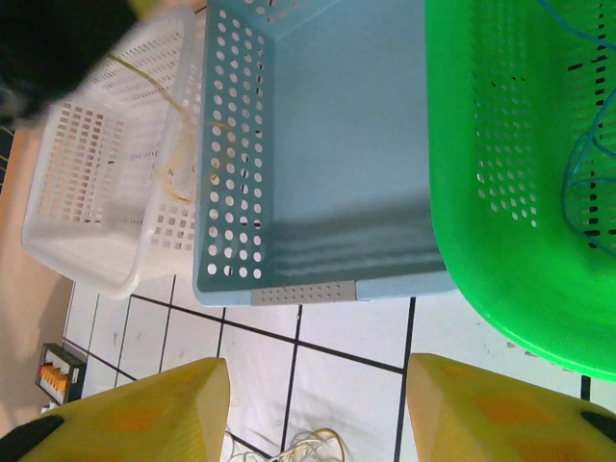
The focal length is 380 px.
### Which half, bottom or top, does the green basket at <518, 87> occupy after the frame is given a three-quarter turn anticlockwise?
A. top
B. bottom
B

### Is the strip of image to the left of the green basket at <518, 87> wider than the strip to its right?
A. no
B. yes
B

